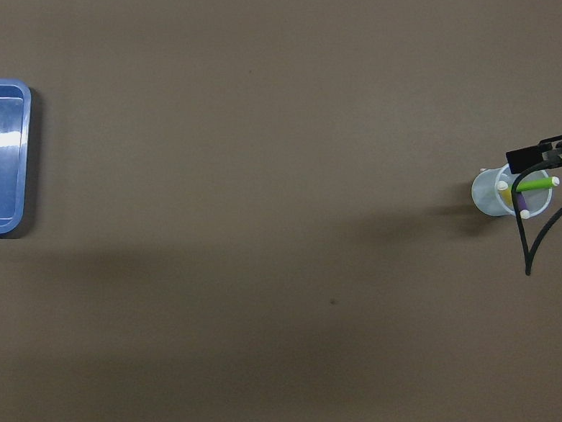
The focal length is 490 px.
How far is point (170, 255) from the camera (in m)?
0.86
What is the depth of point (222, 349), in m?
0.83
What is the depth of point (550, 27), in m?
0.93
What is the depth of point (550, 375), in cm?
83.6
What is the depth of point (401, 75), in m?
0.91
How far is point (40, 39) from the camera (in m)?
0.90
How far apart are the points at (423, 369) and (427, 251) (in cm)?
19.6
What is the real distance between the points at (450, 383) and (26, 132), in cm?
84.1
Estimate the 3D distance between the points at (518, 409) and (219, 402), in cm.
50.0
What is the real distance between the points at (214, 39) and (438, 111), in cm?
43.3
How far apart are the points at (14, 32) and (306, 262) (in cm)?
67.5
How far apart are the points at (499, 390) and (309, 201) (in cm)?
44.5
